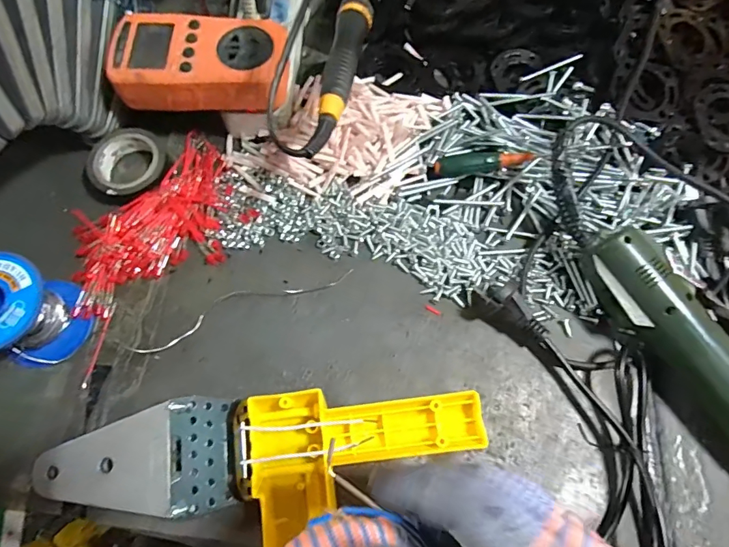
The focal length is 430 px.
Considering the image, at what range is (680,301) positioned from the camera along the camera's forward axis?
295 millimetres

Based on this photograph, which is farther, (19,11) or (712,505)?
(712,505)

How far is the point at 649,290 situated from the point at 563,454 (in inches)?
4.94

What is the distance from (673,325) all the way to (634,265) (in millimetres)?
46

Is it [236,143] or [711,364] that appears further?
[236,143]

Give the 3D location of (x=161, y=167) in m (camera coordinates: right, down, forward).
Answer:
(-0.163, -0.084, 0.343)

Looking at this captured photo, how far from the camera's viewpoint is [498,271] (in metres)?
0.339

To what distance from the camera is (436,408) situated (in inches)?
10.47

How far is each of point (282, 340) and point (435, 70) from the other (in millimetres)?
283

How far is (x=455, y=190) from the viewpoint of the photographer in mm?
366

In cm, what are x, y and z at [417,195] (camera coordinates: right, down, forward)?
(4.2, -6.2, 35.4)

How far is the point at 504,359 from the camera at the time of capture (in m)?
0.315

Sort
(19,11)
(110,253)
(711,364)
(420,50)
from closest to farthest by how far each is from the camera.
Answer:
(19,11), (711,364), (110,253), (420,50)

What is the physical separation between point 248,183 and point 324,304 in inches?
4.69

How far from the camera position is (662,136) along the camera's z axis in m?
0.372

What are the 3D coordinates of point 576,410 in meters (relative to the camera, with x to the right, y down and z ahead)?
(0.151, 0.098, 0.310)

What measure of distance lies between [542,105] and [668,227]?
0.144 metres

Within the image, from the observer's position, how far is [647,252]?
303 mm

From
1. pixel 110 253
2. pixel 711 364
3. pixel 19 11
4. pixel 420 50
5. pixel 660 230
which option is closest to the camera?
pixel 19 11

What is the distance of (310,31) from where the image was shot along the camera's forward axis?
0.416 m

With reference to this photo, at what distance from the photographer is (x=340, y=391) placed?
30.1 cm

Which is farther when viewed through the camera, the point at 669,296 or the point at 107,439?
the point at 669,296

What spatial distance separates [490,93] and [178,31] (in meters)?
0.259
